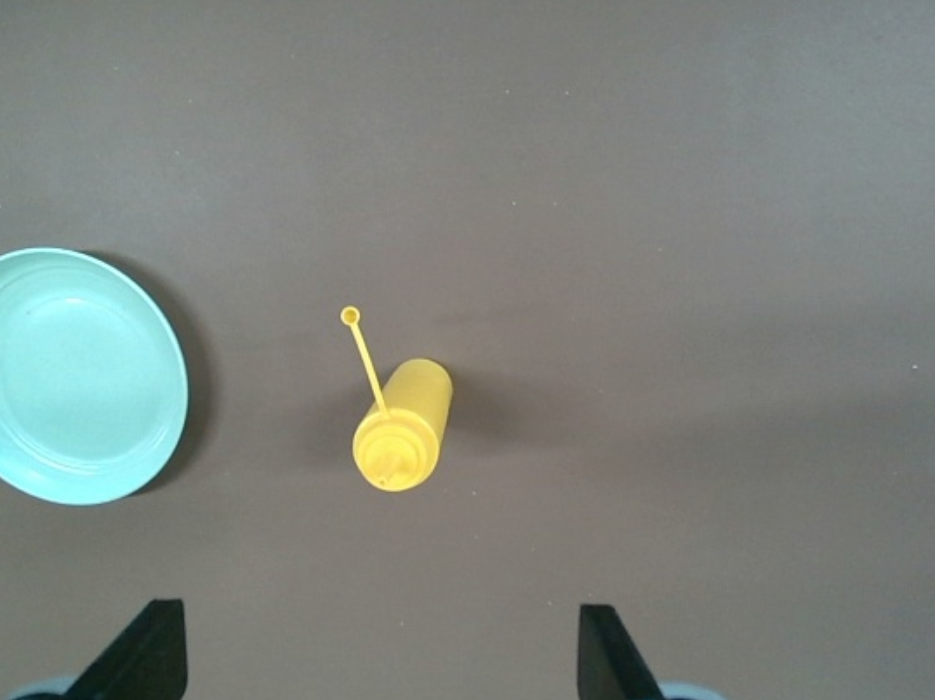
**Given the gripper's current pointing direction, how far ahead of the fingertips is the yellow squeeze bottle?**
198 mm

